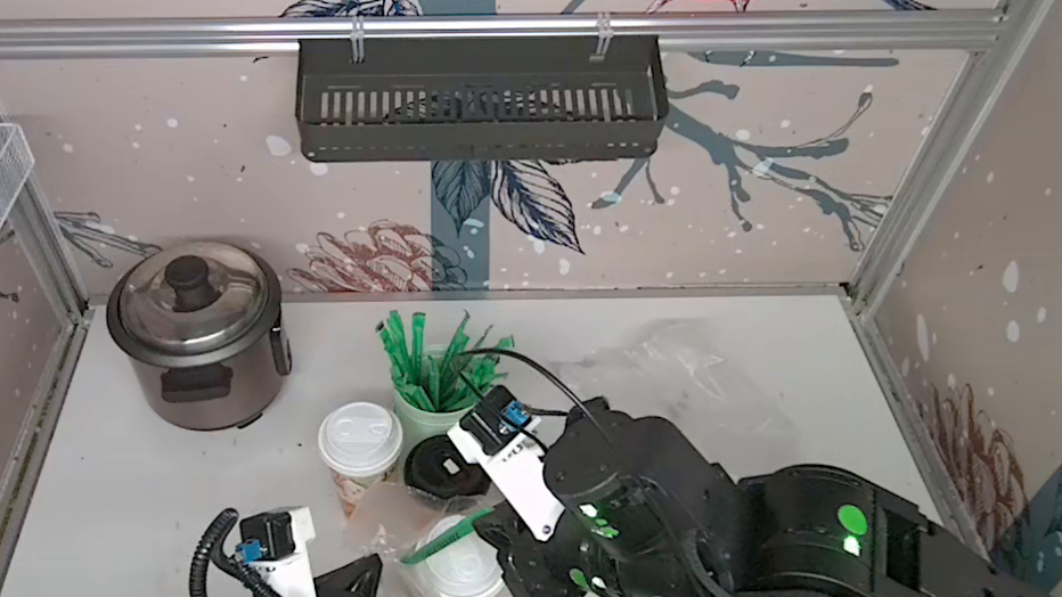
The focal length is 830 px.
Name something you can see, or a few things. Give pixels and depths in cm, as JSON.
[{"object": "silver rice cooker", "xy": [204, 342], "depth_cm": 94.5}, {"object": "black hanging wire basket", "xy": [364, 98], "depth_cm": 96.1}]
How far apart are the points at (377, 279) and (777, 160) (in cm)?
58.5
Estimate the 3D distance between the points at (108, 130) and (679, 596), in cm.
94.0
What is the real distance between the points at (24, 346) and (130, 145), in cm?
34.0
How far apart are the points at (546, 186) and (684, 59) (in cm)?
24.0
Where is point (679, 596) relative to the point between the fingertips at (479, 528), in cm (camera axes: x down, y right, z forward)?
0.1, 9.4, -17.9
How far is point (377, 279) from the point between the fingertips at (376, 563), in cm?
63.4
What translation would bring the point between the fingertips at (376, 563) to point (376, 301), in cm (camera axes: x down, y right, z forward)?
-27.0, -3.4, 57.9
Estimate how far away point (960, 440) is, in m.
1.05
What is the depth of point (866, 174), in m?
1.12
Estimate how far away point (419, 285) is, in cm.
127.8
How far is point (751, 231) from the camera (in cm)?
120.1
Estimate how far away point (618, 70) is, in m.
0.93
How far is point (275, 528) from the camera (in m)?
0.60
